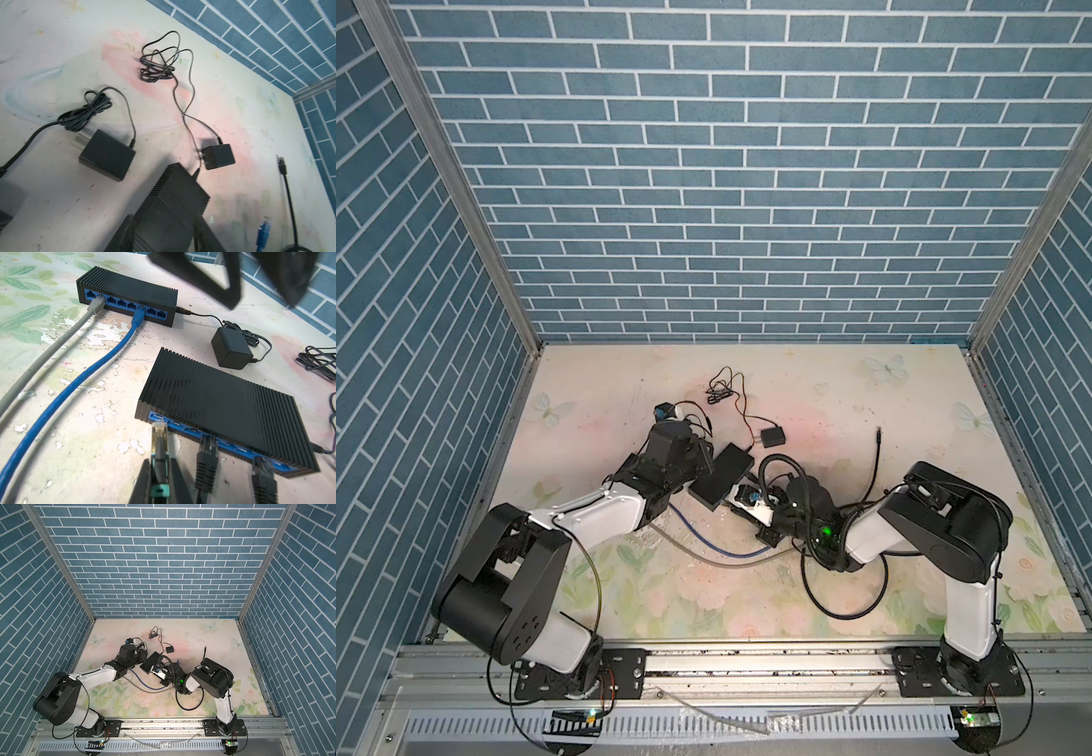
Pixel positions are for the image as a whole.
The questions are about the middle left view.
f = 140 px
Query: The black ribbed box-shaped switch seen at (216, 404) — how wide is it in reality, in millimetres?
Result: I'd put it at 71 millimetres.
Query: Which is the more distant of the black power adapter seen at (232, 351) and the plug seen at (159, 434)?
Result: The black power adapter.
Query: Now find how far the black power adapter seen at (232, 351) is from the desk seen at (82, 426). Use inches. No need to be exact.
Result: Roughly 7 inches.
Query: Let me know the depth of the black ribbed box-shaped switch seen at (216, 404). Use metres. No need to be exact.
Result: Depth: 0.12 metres.
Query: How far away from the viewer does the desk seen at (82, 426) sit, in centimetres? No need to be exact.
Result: Looks like 12 centimetres.
